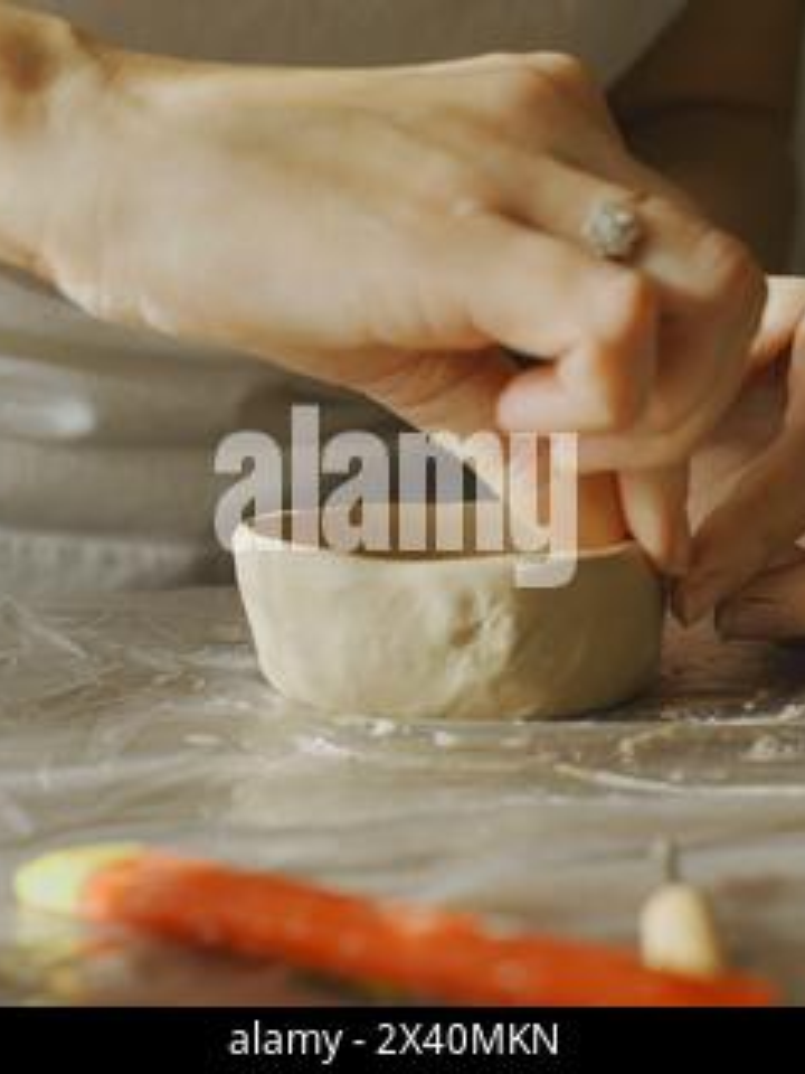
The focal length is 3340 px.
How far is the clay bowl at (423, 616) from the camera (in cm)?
81.0
